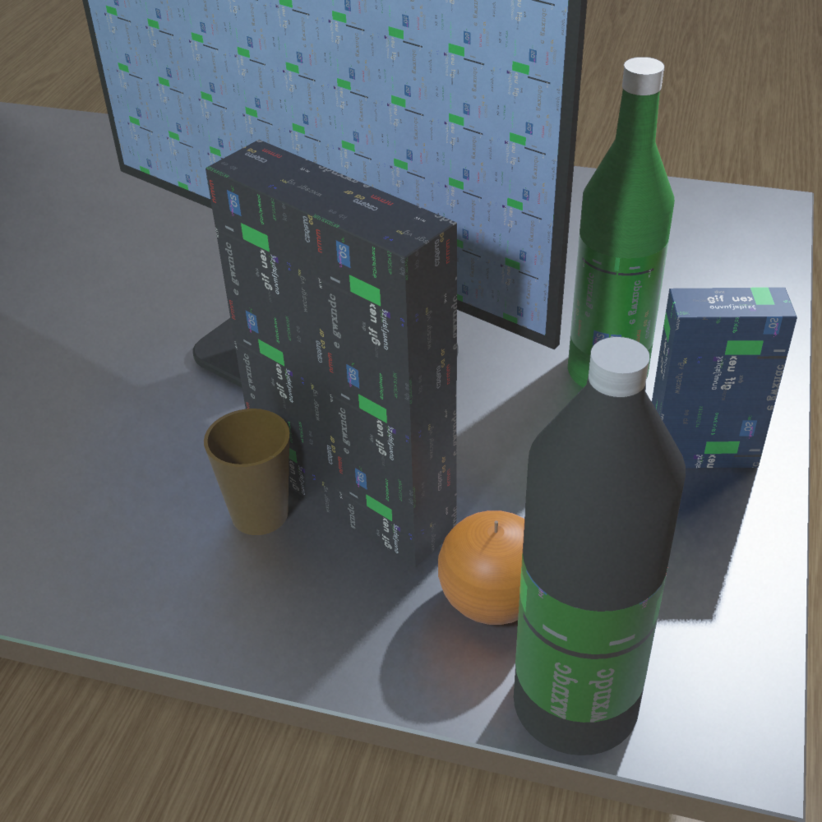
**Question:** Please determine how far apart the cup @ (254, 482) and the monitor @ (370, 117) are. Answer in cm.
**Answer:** 29.7 centimetres

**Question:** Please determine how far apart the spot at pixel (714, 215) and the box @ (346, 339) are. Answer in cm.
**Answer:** 63.8 centimetres

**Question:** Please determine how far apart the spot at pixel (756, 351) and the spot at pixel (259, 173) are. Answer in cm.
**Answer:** 40.4 centimetres

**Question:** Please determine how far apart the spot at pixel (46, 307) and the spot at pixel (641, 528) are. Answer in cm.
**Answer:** 76.3 centimetres

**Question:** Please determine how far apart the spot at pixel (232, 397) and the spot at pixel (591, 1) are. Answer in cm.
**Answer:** 274.2 centimetres

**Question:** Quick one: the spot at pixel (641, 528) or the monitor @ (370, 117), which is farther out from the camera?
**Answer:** the monitor @ (370, 117)

